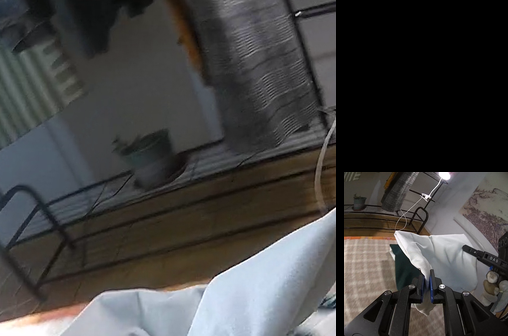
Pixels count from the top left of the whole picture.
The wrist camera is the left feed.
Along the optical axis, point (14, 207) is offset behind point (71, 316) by 40.2 inches.
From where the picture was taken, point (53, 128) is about 60.8 inches away.
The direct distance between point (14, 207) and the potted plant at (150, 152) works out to 32.6 inches.
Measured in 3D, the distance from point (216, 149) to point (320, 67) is 20.2 inches.
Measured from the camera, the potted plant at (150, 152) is 39.6 inches away.
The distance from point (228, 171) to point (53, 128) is 36.0 inches.
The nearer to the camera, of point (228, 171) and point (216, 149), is point (228, 171).
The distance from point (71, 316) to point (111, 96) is 41.9 inches.
